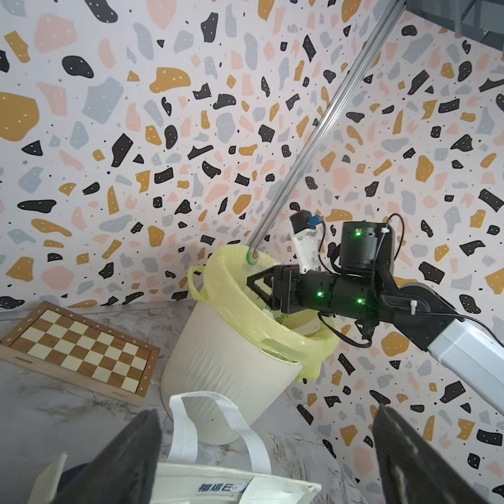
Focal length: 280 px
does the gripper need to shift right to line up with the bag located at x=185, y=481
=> nope
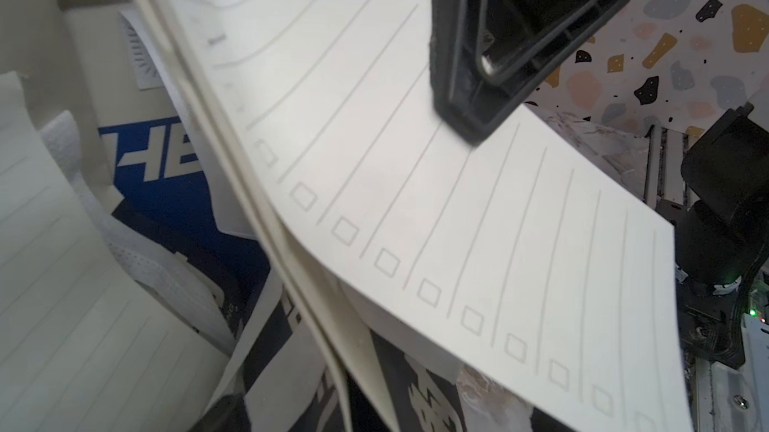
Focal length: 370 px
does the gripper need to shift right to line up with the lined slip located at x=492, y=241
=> yep
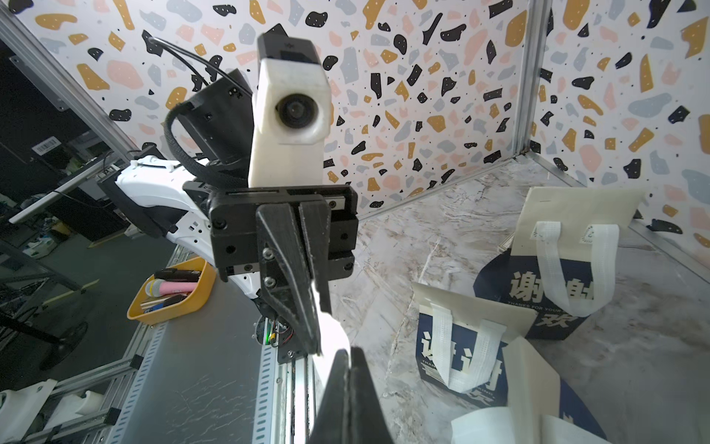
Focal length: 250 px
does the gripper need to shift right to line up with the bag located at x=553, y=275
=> yep
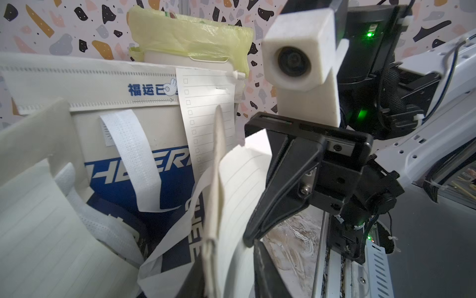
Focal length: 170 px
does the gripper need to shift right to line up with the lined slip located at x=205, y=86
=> nope
